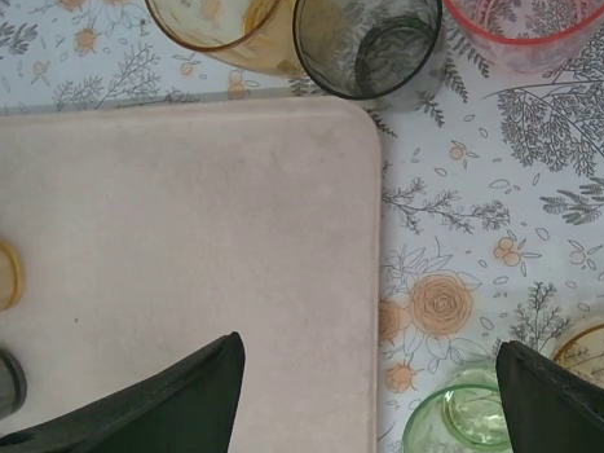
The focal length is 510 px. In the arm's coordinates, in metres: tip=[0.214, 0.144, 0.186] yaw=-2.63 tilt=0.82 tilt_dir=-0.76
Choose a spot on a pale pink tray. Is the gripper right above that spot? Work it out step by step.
Pale pink tray: at (172, 228)
Going straight down, the gripper lands at: (459, 292)
Gap right in the image ≈ -0.204 m
Gap up in the image ≈ 0.039 m
Image right, in the arm's axes = (cos(yaw), sin(yaw)) = (cos(-2.63), sin(-2.63)) = (-0.872, -0.490)
Image up, in the arm's axes = (-sin(yaw), cos(yaw)) = (0.490, -0.872)
Move = gap right · image right + gap up · image up = -0.204 · (-0.872, -0.490) + 0.039 · (0.490, -0.872) = (0.197, 0.066) m
Target = tip + move = (0.214, 0.144) + (0.197, 0.066) = (0.411, 0.210) m
Distance to move = √(0.197² + 0.066²) = 0.208 m
Lined up (within 0.02 m)? 0.208 ≥ 0.02, so no
